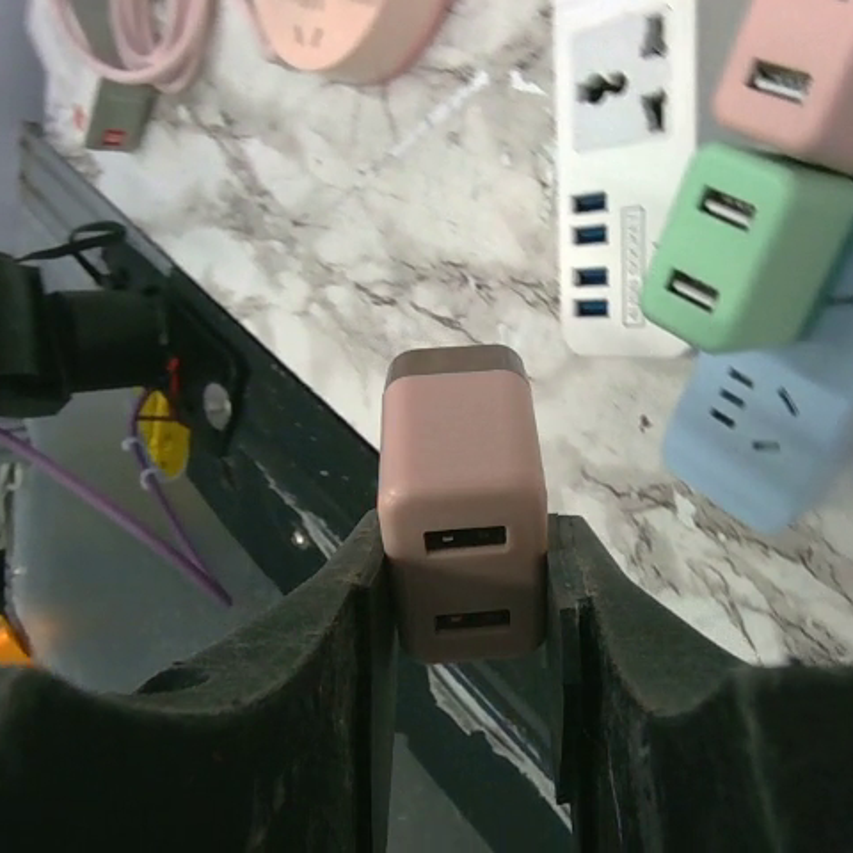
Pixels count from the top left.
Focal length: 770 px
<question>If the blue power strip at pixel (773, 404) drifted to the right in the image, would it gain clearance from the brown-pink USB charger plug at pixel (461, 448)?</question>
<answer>yes</answer>
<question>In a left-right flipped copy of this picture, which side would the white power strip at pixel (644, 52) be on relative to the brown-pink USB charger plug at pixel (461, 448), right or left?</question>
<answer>left</answer>
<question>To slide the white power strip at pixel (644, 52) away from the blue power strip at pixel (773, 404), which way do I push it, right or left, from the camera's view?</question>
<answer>left</answer>
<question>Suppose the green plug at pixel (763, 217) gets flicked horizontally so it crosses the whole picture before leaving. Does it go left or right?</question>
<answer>left</answer>
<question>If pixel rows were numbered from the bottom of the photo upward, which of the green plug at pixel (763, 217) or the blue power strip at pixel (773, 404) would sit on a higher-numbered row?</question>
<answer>the green plug</answer>
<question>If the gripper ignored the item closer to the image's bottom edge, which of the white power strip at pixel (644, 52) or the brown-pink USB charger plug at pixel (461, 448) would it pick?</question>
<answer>the white power strip</answer>
